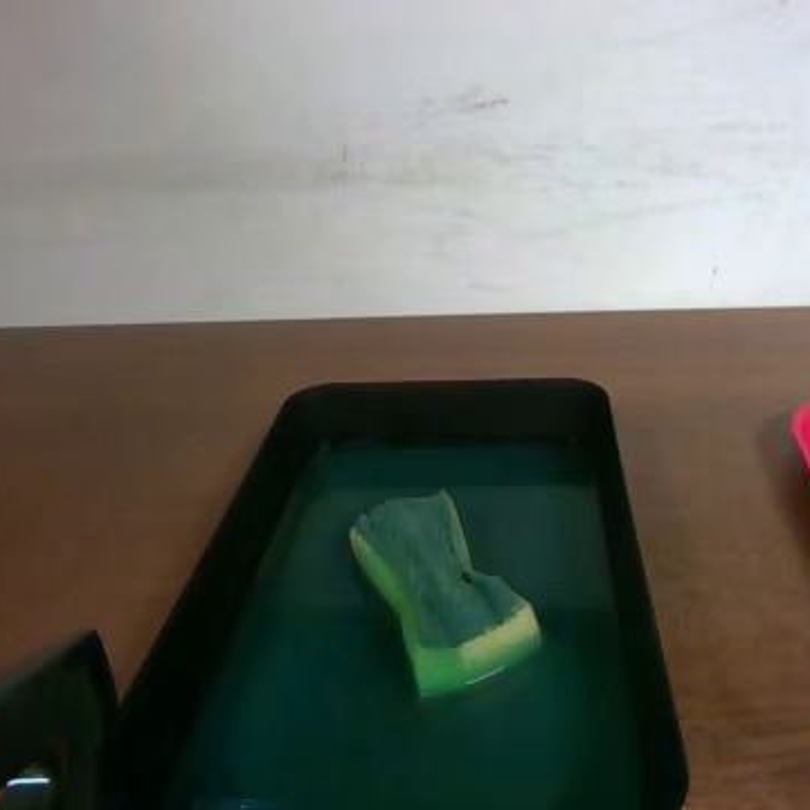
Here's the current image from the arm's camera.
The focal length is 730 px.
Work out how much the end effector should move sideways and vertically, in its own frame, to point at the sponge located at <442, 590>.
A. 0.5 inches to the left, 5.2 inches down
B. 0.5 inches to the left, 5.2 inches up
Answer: A
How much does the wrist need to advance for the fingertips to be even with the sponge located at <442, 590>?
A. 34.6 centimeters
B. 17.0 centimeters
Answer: B
